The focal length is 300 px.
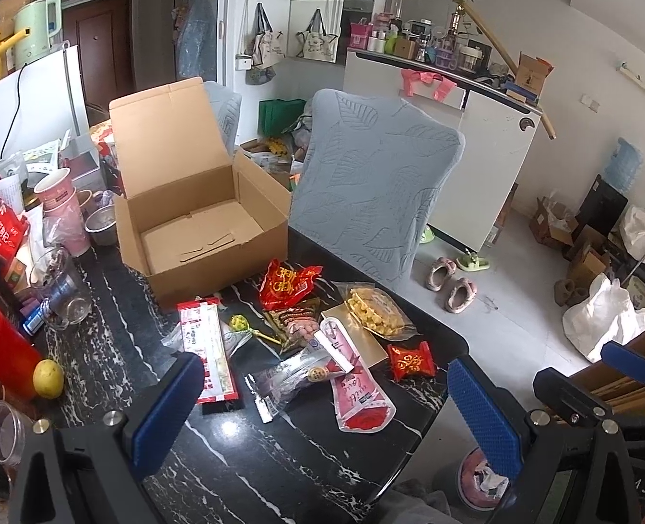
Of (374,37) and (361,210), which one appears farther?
(374,37)

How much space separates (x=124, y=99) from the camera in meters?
0.461

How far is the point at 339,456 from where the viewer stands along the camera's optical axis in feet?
0.952

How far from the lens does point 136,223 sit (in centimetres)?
50.2

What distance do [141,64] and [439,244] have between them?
361.3 cm

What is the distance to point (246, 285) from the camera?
0.464 metres

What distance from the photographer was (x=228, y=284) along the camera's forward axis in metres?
0.453

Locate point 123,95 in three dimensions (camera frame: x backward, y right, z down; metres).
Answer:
(-2.620, -2.489, -2.102)

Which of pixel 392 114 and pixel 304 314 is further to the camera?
pixel 392 114

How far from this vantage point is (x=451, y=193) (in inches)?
61.56

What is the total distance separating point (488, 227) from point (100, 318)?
1793mm

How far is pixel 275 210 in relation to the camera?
48.5 centimetres

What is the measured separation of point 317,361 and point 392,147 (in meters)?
0.597

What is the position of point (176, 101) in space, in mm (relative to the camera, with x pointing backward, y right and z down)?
(-518, -318, -353)

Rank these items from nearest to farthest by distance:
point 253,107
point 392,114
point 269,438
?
point 269,438, point 392,114, point 253,107

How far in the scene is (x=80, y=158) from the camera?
0.479m

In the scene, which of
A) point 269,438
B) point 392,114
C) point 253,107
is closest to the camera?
point 269,438

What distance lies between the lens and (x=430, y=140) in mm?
655

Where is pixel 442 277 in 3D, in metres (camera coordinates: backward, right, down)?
(-1.498, 0.649, 0.083)

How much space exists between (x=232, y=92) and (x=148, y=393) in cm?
80.6

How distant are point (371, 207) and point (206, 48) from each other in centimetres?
182.6

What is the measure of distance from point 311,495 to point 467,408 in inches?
10.76

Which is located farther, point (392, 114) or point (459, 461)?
point (459, 461)
